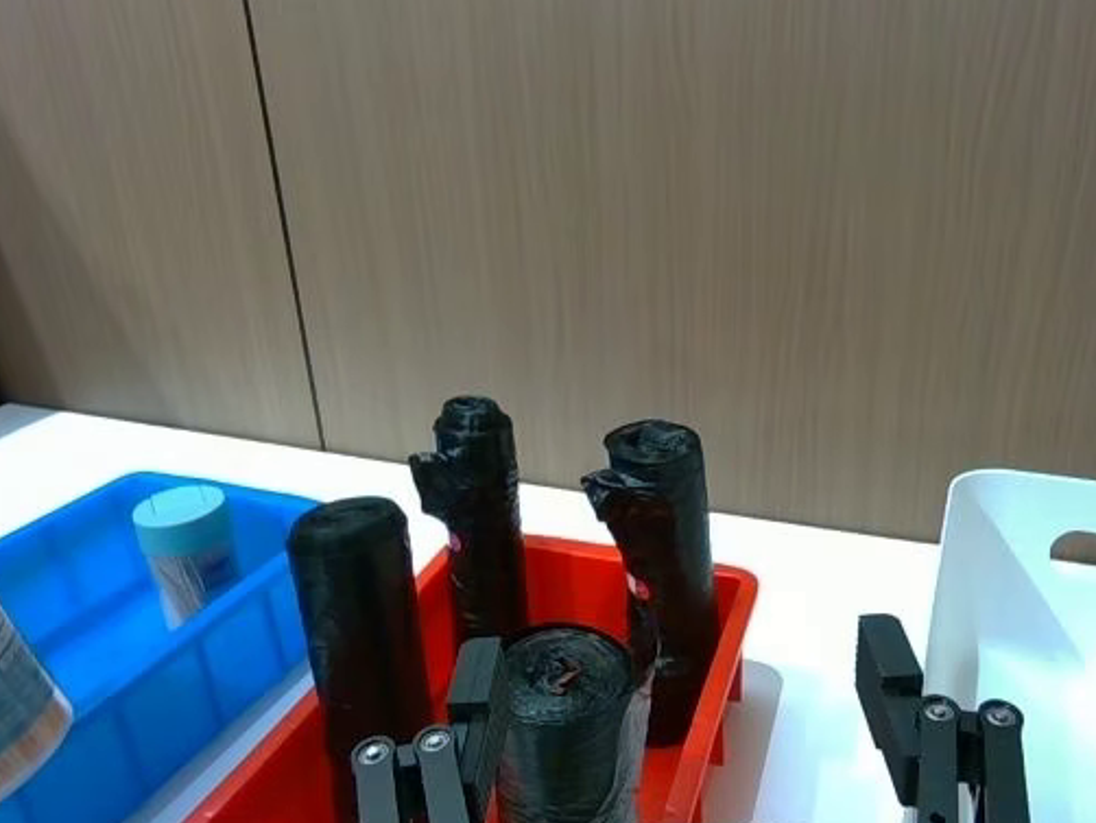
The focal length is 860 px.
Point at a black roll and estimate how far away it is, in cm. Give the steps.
Position in the image: (348, 546)
Endpoints: (316, 684), (423, 665)
Apparent size = √((423 - 316)² + (684 - 665)²) = 109 px
Actual size ≈ 4.1 cm
Distance = focal length · actual size / apparent size = 860 · 4.1 / 109 = 32.3 cm
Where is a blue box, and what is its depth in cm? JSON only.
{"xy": [153, 688], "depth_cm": 39.7}
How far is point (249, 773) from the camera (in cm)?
33.1
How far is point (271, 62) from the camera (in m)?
0.641
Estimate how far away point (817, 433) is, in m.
0.615
